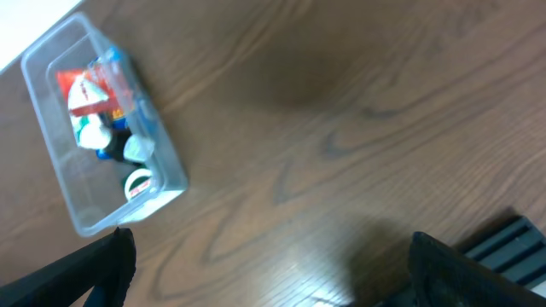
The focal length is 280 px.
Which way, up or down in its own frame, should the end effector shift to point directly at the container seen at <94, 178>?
down
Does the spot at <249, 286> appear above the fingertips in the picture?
no
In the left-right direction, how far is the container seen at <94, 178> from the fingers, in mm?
283 mm left
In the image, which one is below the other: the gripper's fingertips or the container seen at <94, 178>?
the gripper's fingertips
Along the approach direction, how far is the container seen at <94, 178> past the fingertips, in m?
0.307 m
